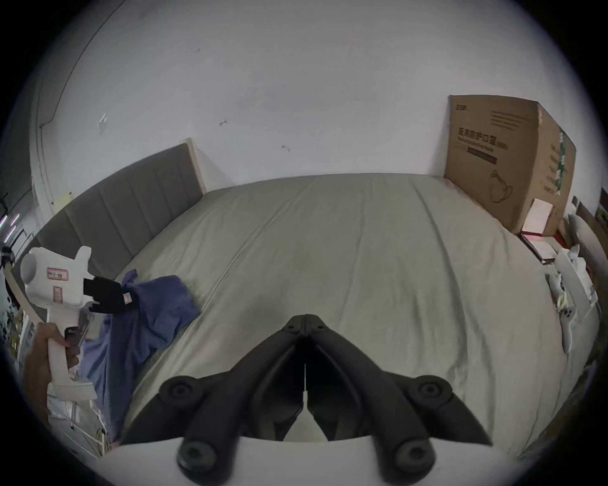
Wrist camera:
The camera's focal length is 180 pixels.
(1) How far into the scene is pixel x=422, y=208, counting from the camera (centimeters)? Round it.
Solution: Close to 51 cm.
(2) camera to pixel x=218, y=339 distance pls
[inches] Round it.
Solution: Pixel x=218, y=339 sits about 10 in away.
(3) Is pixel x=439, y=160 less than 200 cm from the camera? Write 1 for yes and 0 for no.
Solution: 1
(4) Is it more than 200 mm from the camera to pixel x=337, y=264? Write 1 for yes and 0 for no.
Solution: 1
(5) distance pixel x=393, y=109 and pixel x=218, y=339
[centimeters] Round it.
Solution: They're about 109 cm apart.
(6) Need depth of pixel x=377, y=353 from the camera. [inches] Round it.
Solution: 8 in or so.
